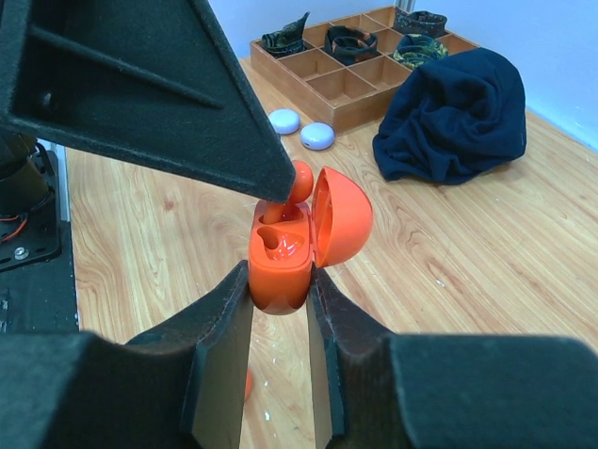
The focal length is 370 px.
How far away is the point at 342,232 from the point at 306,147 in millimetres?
444

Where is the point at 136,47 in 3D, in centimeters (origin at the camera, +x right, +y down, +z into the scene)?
(-4.5, -4.9, 9.9)

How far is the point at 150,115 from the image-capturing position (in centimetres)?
10.4

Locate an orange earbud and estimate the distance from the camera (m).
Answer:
(302,179), 0.127 m

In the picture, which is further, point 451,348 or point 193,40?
point 193,40

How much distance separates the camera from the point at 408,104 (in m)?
0.508

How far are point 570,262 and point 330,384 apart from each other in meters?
0.458

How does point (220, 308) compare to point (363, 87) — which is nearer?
point (220, 308)

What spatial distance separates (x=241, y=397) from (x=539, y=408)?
0.097 m

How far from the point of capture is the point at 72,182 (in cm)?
48.6

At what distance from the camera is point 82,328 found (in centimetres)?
35.1

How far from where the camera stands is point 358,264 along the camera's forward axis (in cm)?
40.3

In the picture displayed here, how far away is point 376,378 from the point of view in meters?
0.042

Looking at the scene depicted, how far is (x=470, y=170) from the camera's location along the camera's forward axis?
484mm

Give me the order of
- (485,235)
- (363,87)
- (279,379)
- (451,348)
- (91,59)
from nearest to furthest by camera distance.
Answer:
(451,348) < (91,59) < (279,379) < (485,235) < (363,87)

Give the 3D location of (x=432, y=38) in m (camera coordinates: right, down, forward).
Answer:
(0.249, -0.347, 0.675)

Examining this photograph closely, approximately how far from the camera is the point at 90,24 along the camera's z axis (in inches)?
3.74

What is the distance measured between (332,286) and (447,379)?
0.083m

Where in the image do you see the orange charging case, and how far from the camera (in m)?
(281, 266), 0.109 m
